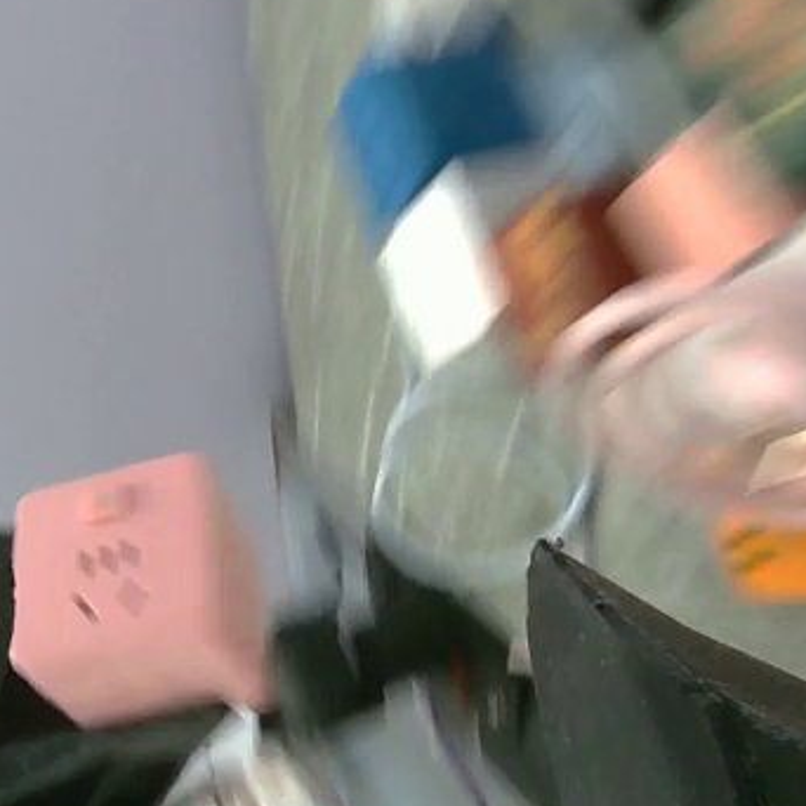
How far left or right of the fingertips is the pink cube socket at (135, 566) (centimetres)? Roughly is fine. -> left: 4 cm
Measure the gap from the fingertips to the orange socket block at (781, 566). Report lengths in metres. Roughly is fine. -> ~0.25 m
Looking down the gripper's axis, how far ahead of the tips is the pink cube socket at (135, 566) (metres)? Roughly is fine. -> ~0.06 m
